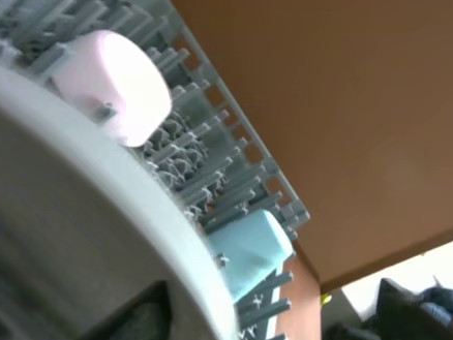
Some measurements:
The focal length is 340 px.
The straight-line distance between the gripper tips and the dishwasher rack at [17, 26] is 15 inches.
